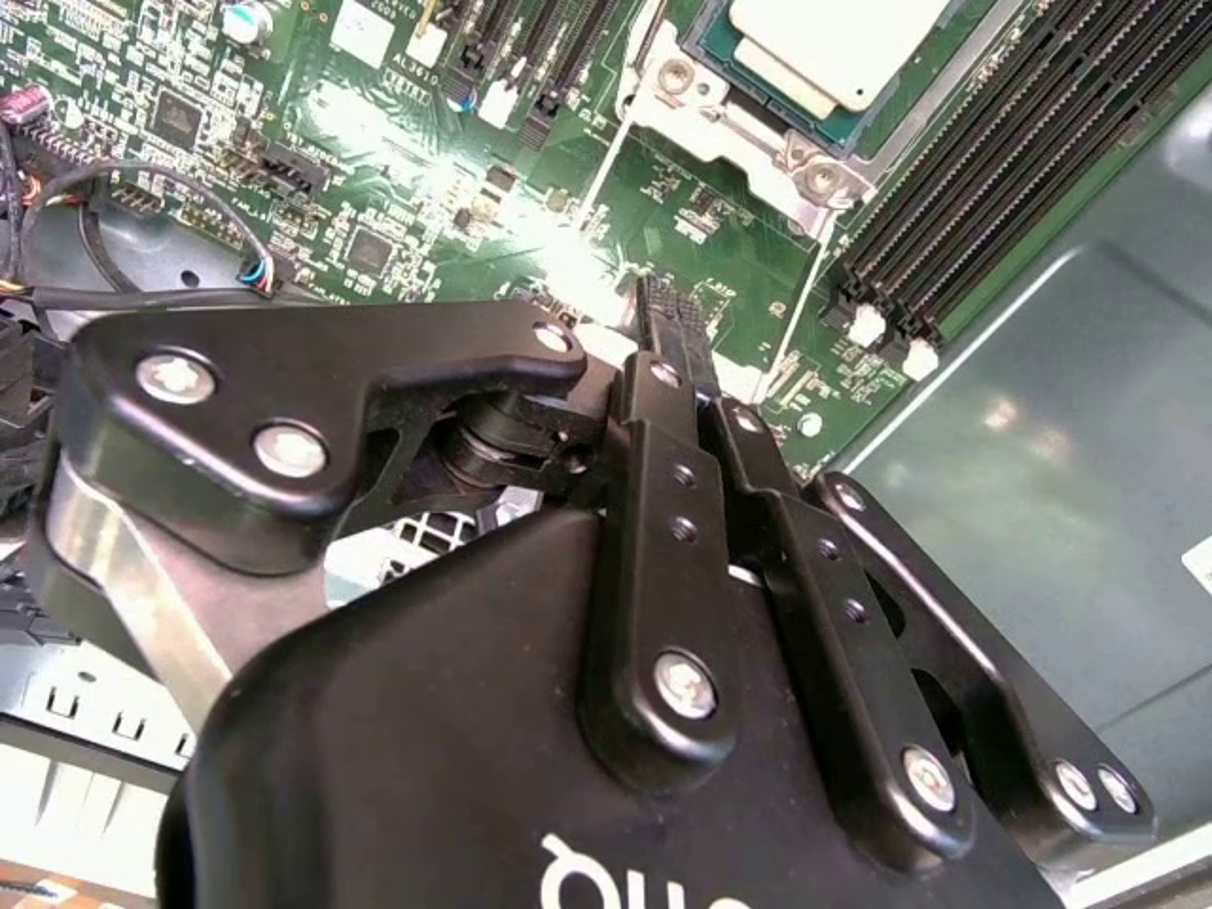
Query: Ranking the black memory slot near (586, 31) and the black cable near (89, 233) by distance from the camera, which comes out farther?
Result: the black cable
